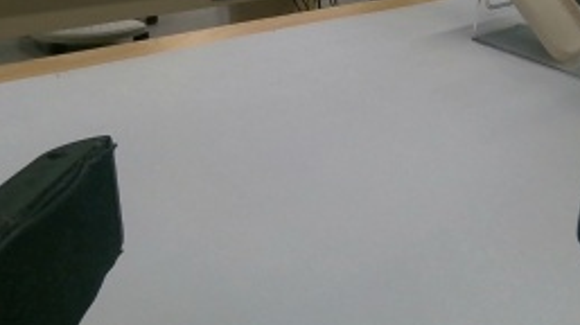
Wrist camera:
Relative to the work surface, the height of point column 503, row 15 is 1.3 in.
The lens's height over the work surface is 6.3 in.
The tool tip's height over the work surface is 3.9 in.
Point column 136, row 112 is 0.0 in above the work surface.
